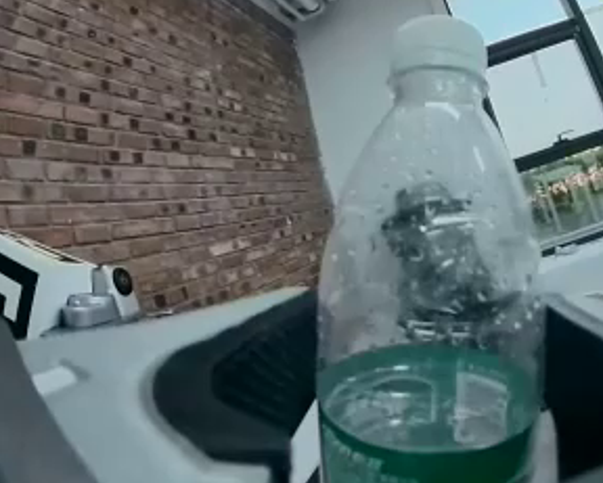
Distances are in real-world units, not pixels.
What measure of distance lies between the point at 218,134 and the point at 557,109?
6.644 feet

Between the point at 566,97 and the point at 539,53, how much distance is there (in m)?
0.374

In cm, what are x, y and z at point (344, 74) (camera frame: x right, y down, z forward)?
(22.8, -110.7, 194.0)

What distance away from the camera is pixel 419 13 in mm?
1576

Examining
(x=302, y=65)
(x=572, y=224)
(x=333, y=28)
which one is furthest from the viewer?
(x=302, y=65)

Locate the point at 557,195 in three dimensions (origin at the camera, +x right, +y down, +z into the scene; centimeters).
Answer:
(163.4, -21.0, 159.6)

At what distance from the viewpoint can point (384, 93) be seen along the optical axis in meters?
1.812

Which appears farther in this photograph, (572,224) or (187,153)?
(572,224)

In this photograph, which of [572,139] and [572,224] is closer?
[572,139]

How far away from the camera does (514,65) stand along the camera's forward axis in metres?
1.529

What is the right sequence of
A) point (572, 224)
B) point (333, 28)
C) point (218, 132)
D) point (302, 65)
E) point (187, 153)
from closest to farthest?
point (187, 153)
point (218, 132)
point (572, 224)
point (333, 28)
point (302, 65)

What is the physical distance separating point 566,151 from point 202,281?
83.42 inches

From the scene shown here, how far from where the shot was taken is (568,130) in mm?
1435

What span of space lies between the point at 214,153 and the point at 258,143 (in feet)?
1.028

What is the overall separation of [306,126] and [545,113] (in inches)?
64.03

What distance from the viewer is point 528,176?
1.669 meters

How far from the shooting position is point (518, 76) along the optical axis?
1533 mm

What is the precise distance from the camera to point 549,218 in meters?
1.661

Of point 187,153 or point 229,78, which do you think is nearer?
point 187,153

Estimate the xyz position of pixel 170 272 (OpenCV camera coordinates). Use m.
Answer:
(-0.438, 0.114, 1.149)

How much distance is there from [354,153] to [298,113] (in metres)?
0.450

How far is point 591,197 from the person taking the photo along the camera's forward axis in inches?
58.01

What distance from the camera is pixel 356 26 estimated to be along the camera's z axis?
182.9 cm
